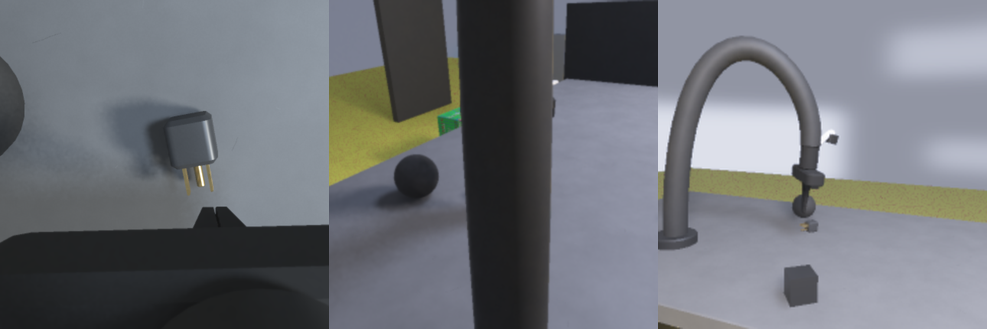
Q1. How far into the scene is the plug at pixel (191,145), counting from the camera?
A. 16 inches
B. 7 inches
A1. B

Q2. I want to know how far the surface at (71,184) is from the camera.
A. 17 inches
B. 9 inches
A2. B

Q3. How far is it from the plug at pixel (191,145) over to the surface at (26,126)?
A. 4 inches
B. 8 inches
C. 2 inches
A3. A

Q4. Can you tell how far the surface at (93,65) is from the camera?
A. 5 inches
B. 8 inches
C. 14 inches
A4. B

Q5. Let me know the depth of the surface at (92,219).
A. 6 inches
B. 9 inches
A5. B

